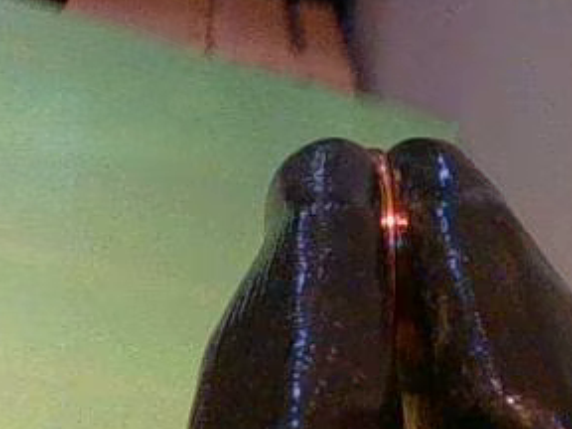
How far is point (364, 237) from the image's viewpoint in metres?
0.07

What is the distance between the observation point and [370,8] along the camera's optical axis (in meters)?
0.84

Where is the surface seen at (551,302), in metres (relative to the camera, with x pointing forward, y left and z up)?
(0.068, -0.022, -0.007)

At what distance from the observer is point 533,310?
6.6 cm

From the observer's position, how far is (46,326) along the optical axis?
344mm

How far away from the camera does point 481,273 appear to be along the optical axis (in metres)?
0.07

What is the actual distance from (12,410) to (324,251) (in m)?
0.27

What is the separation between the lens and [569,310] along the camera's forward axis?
2.72 inches

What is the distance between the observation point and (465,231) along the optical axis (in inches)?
2.88

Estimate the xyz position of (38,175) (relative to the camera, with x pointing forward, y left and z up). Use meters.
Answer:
(0.419, 0.127, 0.021)

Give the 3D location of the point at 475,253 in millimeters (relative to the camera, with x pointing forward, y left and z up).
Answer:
(71, -17, -3)

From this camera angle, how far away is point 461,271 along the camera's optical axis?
6.9 centimetres

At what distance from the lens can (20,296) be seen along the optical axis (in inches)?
13.90
